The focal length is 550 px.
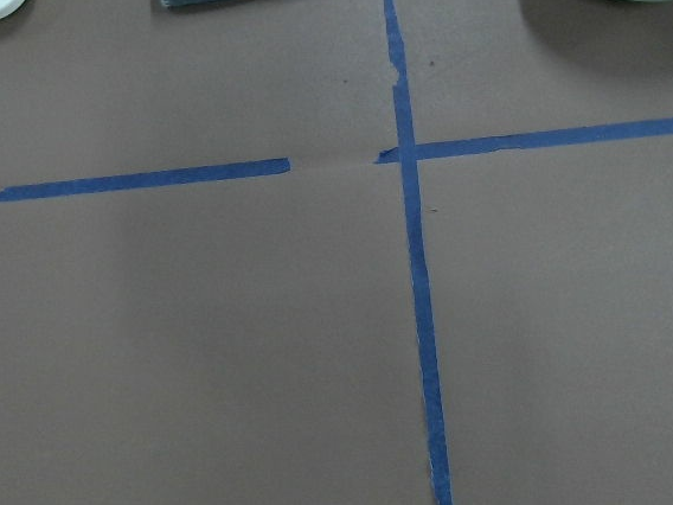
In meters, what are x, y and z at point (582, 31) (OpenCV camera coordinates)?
(0.152, -0.137, 0.342)

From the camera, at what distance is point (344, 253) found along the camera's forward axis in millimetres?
324

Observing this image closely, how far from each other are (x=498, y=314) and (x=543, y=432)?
0.066 m

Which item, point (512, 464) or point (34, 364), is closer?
point (512, 464)

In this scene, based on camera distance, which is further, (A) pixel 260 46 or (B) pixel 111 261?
(A) pixel 260 46

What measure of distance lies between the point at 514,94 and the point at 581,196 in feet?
0.241

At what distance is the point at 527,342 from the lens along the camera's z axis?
308 mm

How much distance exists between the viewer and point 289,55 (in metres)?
0.352

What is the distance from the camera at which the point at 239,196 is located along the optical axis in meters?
0.335

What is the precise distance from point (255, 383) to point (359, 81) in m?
0.195

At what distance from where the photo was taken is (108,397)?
1.037ft

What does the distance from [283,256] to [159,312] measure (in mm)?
81

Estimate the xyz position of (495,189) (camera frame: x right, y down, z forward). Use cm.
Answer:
(9.4, -3.7, 32.6)

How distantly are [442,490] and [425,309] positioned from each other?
9.6 centimetres

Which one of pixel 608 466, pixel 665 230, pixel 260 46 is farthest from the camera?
pixel 260 46

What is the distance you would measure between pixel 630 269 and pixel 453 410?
12.8 centimetres

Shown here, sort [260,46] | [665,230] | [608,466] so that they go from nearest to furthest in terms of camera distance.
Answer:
1. [608,466]
2. [665,230]
3. [260,46]

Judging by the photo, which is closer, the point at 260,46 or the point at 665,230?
the point at 665,230

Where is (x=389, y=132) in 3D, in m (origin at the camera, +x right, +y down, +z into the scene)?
(0.032, -0.074, 0.337)

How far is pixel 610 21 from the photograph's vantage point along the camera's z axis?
34.2cm

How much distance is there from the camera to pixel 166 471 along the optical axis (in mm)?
306

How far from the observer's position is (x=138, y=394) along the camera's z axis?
315mm

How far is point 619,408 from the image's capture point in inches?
11.74
